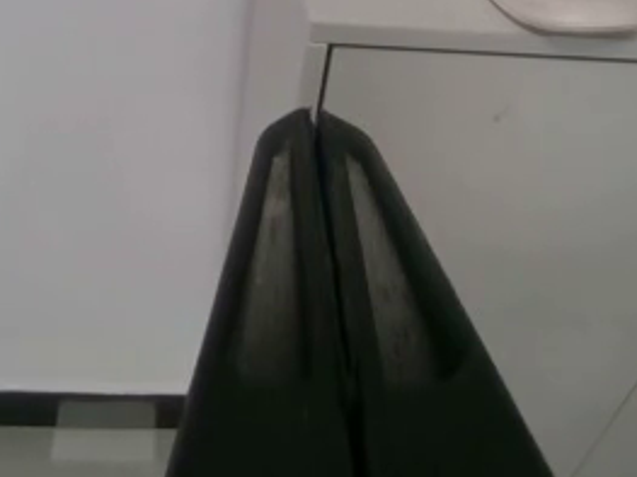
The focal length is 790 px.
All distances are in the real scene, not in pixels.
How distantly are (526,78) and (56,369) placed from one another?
76.1cm

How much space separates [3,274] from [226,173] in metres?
0.284

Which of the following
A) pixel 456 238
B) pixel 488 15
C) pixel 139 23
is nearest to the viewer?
pixel 488 15

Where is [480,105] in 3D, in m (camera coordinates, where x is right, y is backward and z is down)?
(0.078, -0.389, -0.066)

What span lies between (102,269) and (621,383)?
526 mm

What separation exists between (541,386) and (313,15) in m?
0.353

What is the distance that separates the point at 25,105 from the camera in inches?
27.48

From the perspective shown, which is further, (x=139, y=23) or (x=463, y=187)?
(x=139, y=23)

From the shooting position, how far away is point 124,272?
86.1cm

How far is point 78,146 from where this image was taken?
2.417 ft

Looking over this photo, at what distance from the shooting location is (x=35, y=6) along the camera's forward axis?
2.085ft

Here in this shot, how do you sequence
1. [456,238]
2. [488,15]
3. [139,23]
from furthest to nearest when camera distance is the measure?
1. [139,23]
2. [456,238]
3. [488,15]

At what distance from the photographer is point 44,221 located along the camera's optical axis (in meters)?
0.796

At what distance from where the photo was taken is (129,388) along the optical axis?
1011mm

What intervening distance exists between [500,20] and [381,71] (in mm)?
60

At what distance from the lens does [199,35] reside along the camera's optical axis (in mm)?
673

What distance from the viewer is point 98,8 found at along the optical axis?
0.643 meters

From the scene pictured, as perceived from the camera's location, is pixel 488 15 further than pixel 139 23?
No

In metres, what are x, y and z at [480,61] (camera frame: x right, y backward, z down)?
(0.075, -0.371, -0.083)

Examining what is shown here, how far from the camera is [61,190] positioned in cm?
77.1

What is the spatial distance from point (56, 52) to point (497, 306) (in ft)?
1.405

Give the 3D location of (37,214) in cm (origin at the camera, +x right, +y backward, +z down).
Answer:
(-28.9, -78.8, -2.5)
